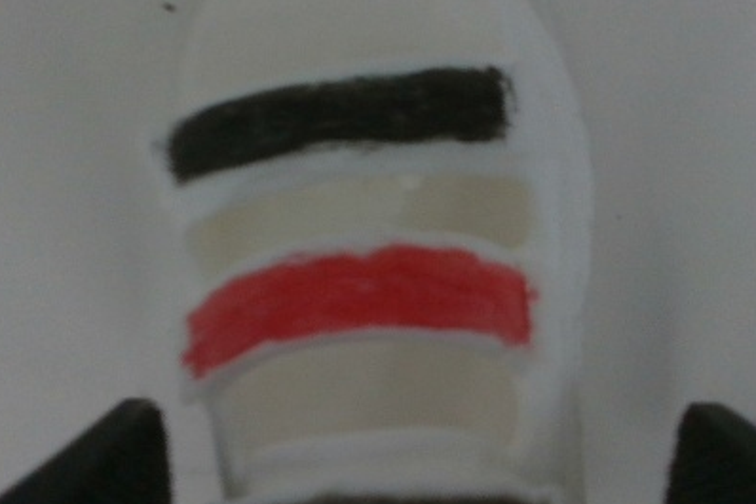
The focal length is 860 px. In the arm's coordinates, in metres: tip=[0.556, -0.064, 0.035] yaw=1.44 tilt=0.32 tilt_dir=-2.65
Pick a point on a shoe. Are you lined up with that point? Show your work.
Shoe: pixel (367, 255)
Spot straight below the gripper: (424, 434)
Gap right in the picture: about -0.001 m
Gap up in the picture: about 0.033 m
Picture right, in the arm's axes = (cos(yaw), sin(yaw)) = (cos(1.44), sin(1.44)) = (0.130, 0.991)
Picture up, in the arm's axes = (-sin(yaw), cos(yaw)) = (-0.991, 0.130)
Move = gap right * picture right + gap up * picture up = -0.001 * (0.130, 0.991) + 0.033 * (-0.991, 0.130) = (-0.033, 0.003) m
Goal = tip + move = (0.556, -0.064) + (-0.033, 0.003) = (0.523, -0.061) m
Distance to move = sqrt((-0.033)^2 + 0.003^2) = 0.033 m
Lined up (within 0.02 m)? 0.033 >= 0.02, so no
